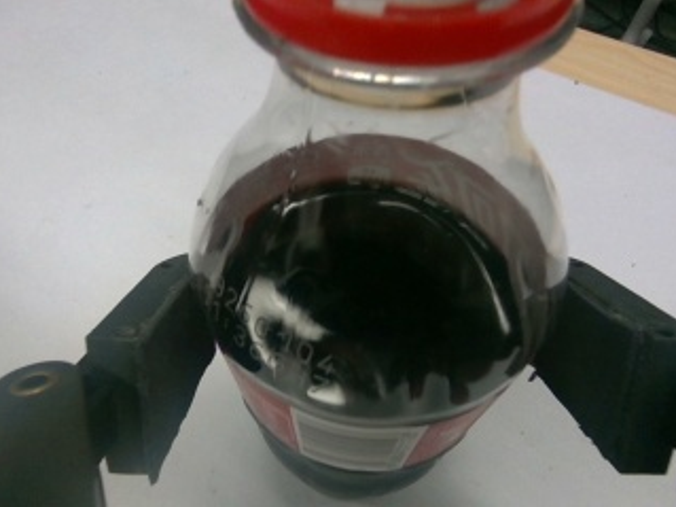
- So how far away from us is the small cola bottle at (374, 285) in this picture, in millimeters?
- 66 millimeters
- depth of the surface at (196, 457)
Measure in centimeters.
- 15.3 centimeters
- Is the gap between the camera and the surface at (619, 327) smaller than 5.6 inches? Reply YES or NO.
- YES
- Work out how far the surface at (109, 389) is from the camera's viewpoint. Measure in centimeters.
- 6.7 centimeters
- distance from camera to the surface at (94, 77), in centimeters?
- 28.5 centimeters
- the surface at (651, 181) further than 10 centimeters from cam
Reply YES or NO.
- YES
